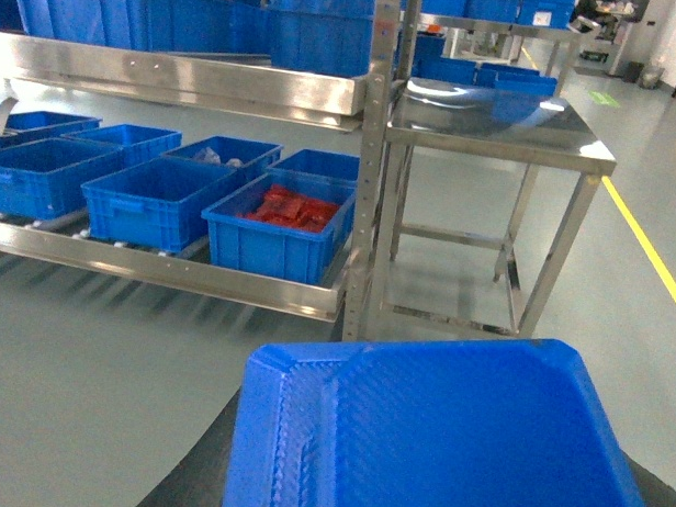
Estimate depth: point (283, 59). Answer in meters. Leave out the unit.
1.377
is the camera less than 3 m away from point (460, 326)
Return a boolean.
True
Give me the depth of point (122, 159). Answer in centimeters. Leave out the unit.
175.1
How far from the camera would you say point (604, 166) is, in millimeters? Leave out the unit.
1010
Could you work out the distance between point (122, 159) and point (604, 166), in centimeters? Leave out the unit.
163.9
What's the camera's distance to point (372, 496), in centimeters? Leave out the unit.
6.2
